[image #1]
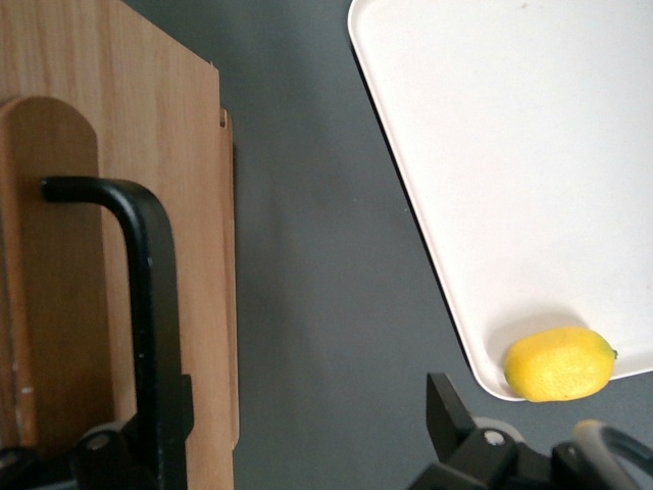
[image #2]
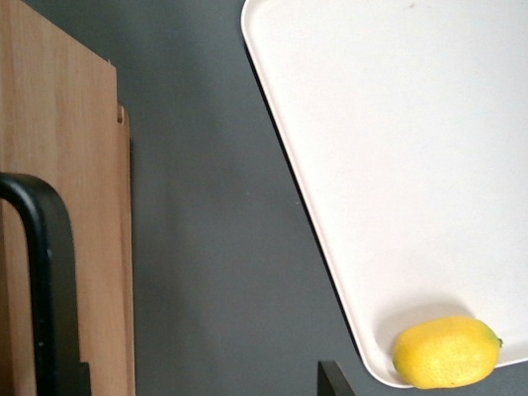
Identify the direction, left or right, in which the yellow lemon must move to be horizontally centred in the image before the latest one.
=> left
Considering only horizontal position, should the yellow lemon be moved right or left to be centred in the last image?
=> left
